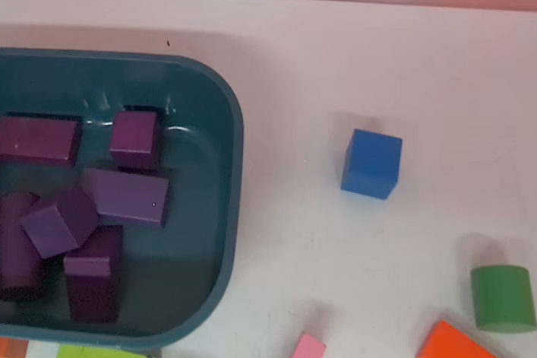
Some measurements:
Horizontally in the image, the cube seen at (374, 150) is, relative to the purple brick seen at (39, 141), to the right.
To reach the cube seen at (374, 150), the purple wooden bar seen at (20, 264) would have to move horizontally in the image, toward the right.
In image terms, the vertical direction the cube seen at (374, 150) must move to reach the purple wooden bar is down.
